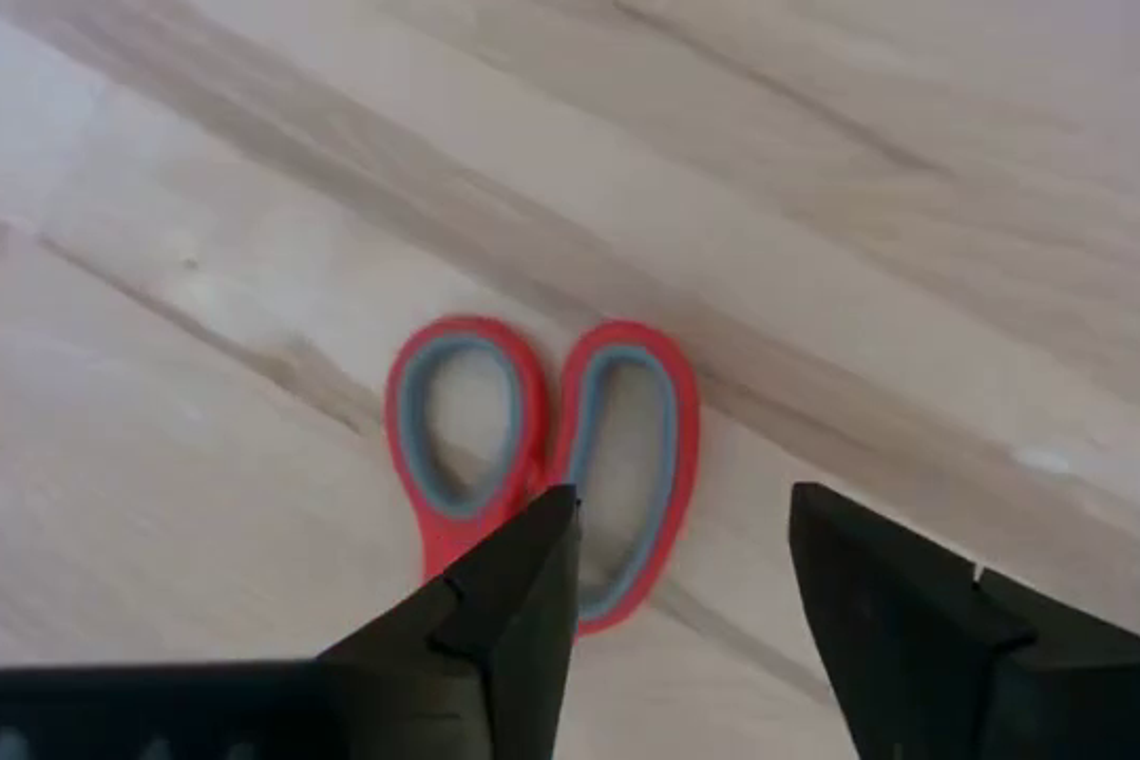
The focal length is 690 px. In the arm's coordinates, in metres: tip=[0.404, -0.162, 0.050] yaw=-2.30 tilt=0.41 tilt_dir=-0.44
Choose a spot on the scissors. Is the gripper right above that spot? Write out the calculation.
Scissors: pixel (459, 518)
Going straight down, the gripper lands at: (688, 480)
Offset right in the image: about -0.054 m
Offset up in the image: about -0.010 m
Image right, in the arm's axes = (cos(yaw), sin(yaw)) = (cos(-2.30), sin(-2.30)) = (-0.666, -0.746)
Image up, in the arm's axes = (-sin(yaw), cos(yaw)) = (0.746, -0.666)
Move = offset right * image right + offset up * image up = -0.054 * (-0.666, -0.746) + (-0.010) * (0.746, -0.666) = (0.029, 0.047) m
Goal = tip + move = (0.404, -0.162) + (0.029, 0.047) = (0.433, -0.115) m
Distance to move = sqrt(0.029^2 + 0.047^2) = 0.055 m
Lined up (within 0.02 m)? 0.055 >= 0.02, so no
